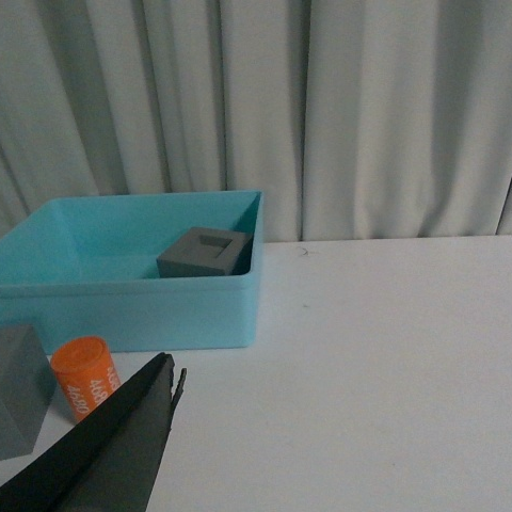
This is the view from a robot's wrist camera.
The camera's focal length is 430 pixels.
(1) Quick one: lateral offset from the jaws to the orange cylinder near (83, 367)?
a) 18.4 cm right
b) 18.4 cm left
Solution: b)
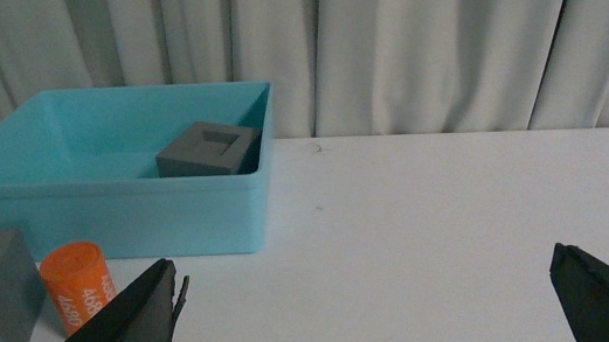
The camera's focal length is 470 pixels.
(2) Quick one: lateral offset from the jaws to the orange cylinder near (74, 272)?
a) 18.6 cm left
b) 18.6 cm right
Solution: a)
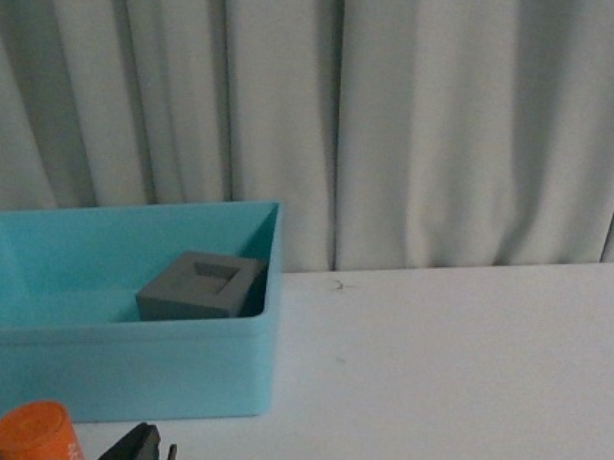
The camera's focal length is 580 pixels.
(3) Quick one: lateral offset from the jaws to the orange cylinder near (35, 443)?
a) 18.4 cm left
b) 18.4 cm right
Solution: a)
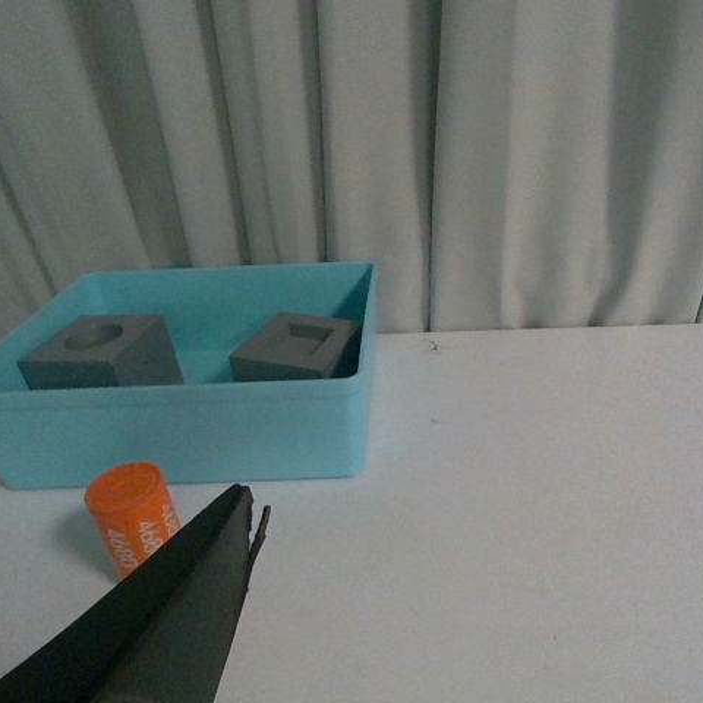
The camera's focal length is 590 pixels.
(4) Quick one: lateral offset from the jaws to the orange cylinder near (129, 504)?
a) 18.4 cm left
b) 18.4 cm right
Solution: a)
